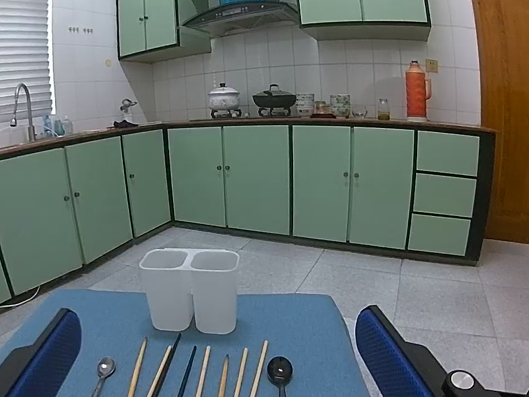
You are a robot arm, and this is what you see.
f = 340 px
<question>How should the metal spoon near (x=105, y=366) be displaced, using the camera's left/right, up/down and forward/back directions, so that it sits where the white two-compartment holder near (x=185, y=283) is?
(A) left: 116 mm, down: 118 mm, forward: 66 mm (B) right: 116 mm, up: 118 mm, forward: 66 mm (C) left: 116 mm, up: 118 mm, forward: 66 mm (D) right: 116 mm, down: 118 mm, forward: 66 mm</question>
<answer>B</answer>
<question>Is the white two-compartment holder near (x=185, y=283) over 300 mm wide?
(A) No (B) Yes</question>
<answer>A</answer>
<question>Is the black spoon near (x=278, y=368) to the right of the white two-compartment holder near (x=185, y=283) or to the left of it, in the image?
(A) left (B) right</question>
<answer>B</answer>
<question>Moving the black spoon near (x=278, y=368) toward the white two-compartment holder near (x=185, y=283): up or down, as seen in the picture?
(A) up (B) down</question>
<answer>A</answer>
